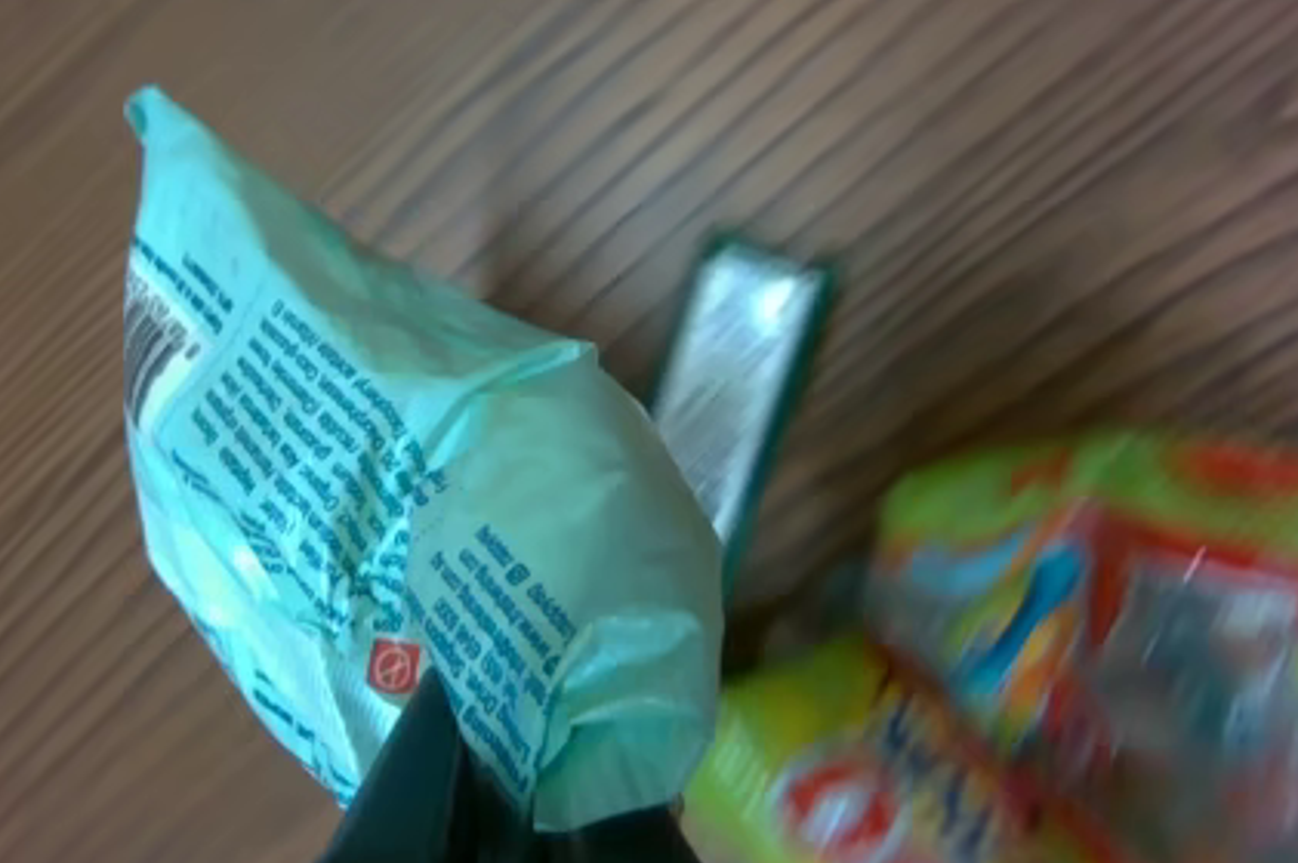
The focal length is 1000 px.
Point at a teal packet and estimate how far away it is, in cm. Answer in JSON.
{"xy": [417, 503], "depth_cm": 8.9}
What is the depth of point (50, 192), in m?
0.285
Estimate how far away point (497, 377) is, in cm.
9.4
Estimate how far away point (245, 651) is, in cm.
10.3
